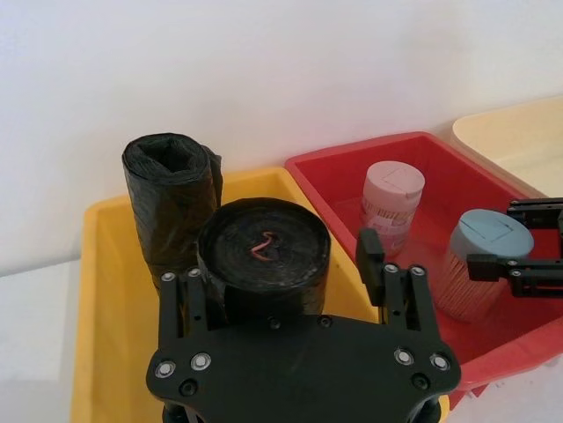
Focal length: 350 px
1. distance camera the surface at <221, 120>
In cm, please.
29.7 cm
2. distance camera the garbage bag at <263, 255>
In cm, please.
13.1 cm
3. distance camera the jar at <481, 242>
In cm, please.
24.1 cm
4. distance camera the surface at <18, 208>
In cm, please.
27.2 cm
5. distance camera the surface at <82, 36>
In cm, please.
22.3 cm
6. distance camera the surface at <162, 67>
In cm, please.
25.4 cm
